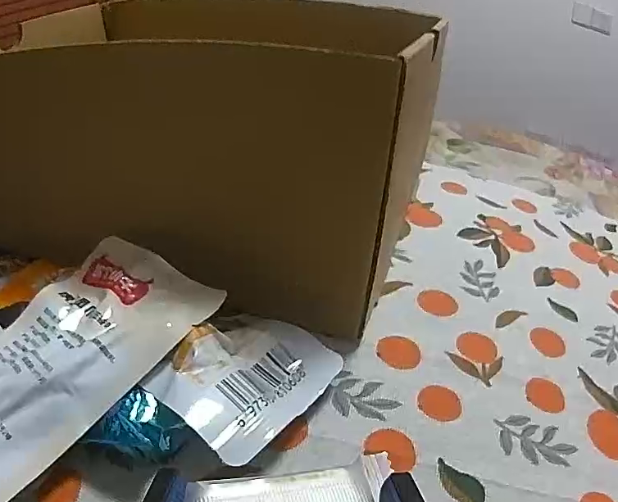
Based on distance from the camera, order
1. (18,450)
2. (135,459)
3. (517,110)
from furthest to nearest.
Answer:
(517,110)
(135,459)
(18,450)

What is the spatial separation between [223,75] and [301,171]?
0.147ft

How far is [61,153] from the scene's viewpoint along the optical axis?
0.693ft

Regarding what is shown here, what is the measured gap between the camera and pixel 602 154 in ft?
6.391

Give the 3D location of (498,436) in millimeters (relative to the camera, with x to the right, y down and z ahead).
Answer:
(78, 72, 183)

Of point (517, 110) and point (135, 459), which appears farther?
point (517, 110)

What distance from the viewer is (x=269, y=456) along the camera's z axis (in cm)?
16.9

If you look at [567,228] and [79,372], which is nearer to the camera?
[79,372]

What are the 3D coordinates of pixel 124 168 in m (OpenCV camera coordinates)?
(-0.078, -0.038, 0.206)

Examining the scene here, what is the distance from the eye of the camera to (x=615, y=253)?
32.4cm

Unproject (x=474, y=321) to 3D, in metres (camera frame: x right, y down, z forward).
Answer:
(0.084, 0.033, 0.243)

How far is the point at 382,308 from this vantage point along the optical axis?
24.6 centimetres

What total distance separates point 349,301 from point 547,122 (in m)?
2.112

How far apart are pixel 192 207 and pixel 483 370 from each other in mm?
146

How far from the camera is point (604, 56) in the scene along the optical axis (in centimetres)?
172.8

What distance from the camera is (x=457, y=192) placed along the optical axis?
37.1 centimetres

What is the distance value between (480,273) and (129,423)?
20.8 centimetres

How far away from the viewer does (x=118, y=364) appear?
0.162 metres

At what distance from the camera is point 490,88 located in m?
1.972

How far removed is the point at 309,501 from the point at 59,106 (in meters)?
0.187

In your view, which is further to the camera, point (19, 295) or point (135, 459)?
point (19, 295)

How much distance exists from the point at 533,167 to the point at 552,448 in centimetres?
119.4

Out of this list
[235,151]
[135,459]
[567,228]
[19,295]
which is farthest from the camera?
[567,228]
